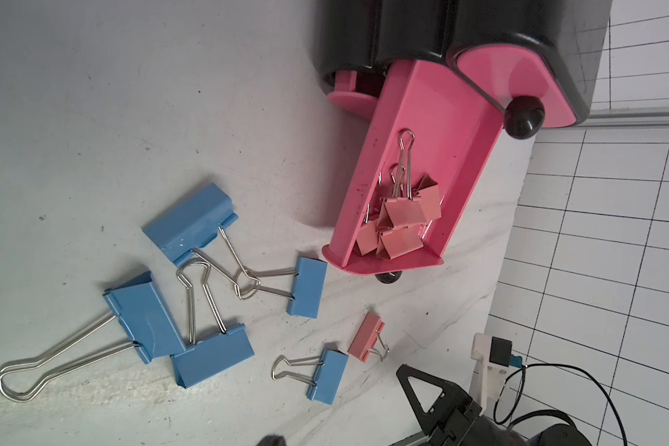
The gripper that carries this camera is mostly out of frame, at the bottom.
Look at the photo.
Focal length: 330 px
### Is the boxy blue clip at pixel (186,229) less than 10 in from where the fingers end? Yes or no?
Yes.

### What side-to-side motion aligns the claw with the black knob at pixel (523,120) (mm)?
Right 109 mm.

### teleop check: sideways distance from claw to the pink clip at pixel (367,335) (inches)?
Left 0.5 in.

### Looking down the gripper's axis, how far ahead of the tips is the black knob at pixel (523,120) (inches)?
8.0 in.

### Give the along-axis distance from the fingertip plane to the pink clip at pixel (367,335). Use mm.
256 mm.

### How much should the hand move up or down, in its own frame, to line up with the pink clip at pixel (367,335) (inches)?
Down 6.7 in.

